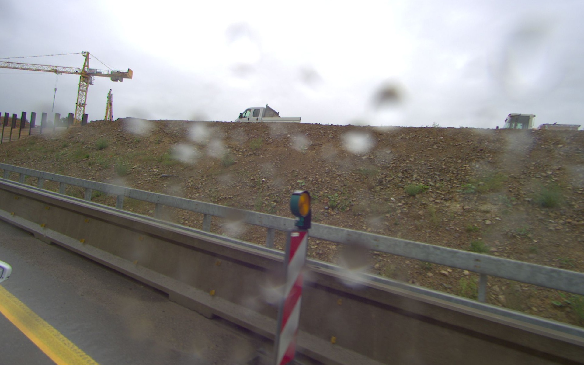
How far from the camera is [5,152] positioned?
76.1 ft

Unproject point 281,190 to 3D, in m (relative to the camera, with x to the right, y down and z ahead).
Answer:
(-0.41, 0.01, 10.41)

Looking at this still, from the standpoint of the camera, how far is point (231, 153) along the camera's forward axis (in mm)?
14134

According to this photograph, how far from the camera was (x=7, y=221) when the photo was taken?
6.41 m

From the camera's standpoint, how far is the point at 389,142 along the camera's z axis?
1247cm

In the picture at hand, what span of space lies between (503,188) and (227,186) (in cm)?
896

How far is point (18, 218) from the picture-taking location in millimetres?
6273

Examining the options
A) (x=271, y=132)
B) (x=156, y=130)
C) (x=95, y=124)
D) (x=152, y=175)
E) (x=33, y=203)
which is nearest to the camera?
(x=33, y=203)

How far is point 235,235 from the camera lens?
803 cm

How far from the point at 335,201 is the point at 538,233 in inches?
195

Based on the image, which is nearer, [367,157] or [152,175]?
[367,157]

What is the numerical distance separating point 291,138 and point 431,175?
22.4 feet

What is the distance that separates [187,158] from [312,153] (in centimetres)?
622

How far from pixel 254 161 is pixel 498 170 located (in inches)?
354

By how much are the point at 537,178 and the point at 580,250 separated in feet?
6.60

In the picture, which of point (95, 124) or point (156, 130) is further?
point (95, 124)

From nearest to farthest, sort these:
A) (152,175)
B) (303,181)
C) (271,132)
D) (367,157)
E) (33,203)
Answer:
(33,203)
(303,181)
(367,157)
(152,175)
(271,132)

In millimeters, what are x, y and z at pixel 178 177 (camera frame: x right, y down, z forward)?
(-4817, -517, 12549)

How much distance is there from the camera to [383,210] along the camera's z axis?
8395mm

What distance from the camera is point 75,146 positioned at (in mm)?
19845

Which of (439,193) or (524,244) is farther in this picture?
(439,193)

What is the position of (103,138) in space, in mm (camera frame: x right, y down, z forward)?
(-11546, -3048, 18298)

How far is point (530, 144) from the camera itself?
419 inches
